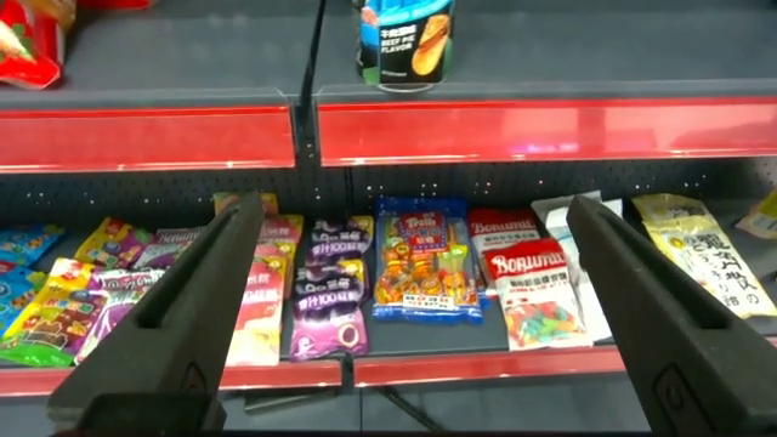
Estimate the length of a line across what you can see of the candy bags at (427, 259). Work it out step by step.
True size ≈ 15.1 cm
Endpoints: (376, 259), (472, 260)
Size in pixels = √((472 − 376)² + (260 − 259)²) = 96 px
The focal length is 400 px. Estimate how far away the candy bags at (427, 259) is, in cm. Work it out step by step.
Depth = focal length × true size ÷ size in pixels = 400 × 15.1 ÷ 96 = 62.9 cm
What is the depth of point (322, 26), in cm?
32.7
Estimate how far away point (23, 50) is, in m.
0.258
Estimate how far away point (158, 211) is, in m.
0.710
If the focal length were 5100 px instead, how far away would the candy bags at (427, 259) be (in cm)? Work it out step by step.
Depth = focal length × true size ÷ size in pixels = 5100 × 15.1 ÷ 96 = 802.2 cm
